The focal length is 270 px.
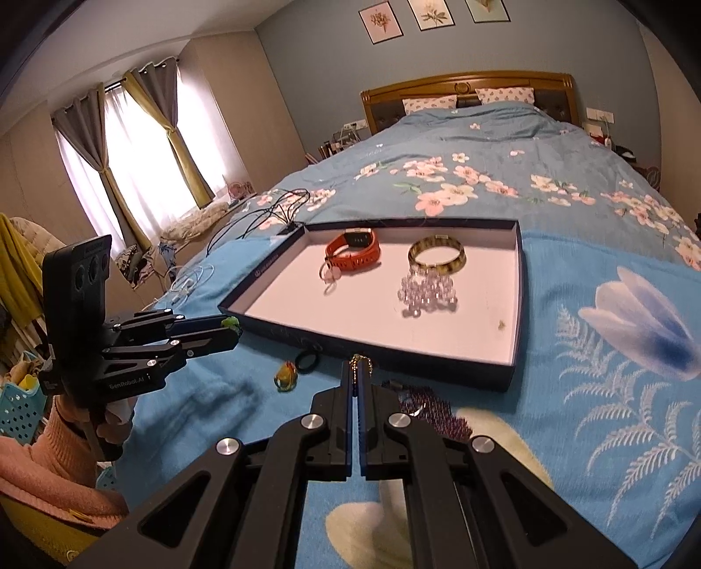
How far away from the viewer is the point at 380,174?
68.8 centimetres

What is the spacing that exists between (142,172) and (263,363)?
2.589 metres

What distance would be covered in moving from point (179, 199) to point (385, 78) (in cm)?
218.1

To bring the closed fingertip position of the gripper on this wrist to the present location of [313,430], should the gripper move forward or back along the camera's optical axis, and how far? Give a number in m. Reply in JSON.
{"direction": "back", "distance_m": 0.056}

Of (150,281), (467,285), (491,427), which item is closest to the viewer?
(491,427)

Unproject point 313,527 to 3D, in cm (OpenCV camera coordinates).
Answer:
(-2.3, 13.5, 11.9)

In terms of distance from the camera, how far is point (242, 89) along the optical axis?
1.850m

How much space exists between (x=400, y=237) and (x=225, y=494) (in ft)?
1.031

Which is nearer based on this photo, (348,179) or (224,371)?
(224,371)

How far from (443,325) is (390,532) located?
158 millimetres

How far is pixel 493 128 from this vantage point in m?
1.147

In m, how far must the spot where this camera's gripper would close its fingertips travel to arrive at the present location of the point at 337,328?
0.119

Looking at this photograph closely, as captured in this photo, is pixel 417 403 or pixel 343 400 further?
pixel 417 403

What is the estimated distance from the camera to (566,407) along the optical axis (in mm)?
122

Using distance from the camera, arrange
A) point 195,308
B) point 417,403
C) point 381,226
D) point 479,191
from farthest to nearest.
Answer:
point 479,191 → point 195,308 → point 381,226 → point 417,403

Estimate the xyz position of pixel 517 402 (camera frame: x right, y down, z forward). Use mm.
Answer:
(106, 63, 140)

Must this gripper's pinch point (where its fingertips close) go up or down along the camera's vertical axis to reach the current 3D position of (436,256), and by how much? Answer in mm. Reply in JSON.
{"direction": "up", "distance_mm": 87}

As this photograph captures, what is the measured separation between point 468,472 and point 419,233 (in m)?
0.282

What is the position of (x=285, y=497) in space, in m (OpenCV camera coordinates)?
(-0.015, 0.044, 0.048)

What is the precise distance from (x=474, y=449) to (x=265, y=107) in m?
3.062

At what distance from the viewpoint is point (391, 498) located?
0.124m

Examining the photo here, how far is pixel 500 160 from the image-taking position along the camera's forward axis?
2.366ft

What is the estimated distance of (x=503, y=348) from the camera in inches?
6.85

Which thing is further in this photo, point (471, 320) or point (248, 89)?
point (248, 89)

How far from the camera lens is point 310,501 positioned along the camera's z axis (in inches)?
5.27

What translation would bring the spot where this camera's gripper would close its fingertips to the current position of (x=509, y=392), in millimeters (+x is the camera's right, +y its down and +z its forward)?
(102, 22, 18)

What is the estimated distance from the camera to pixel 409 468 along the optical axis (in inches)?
2.55
